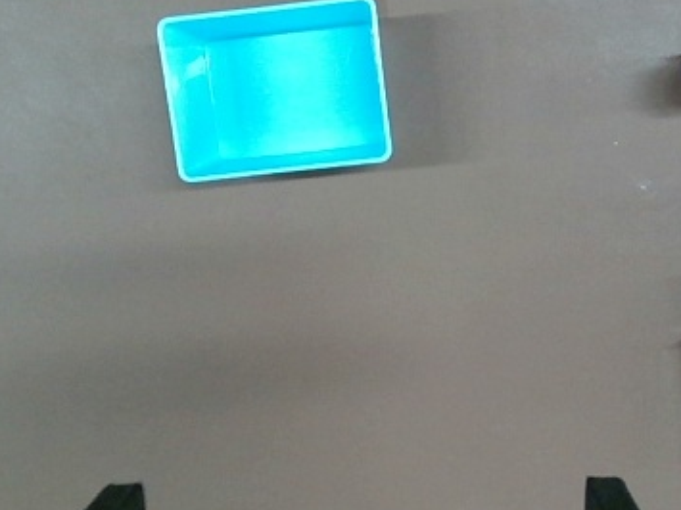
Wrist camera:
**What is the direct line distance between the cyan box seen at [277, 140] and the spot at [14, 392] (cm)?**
29.8

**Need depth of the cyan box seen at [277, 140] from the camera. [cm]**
56.5

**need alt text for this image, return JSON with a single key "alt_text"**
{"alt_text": "Wrist-camera view of an empty cyan bin on a plain grey-brown surface, with dark gripper tips at the bottom corners"}

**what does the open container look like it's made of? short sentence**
It looks like molded plastic.

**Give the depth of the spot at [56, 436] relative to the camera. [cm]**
63.4

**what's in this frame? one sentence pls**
An empty, bright cyan rectangular bin sits on a plain grey-brown surface, with two dark gripper tips showing at the bottom edge.

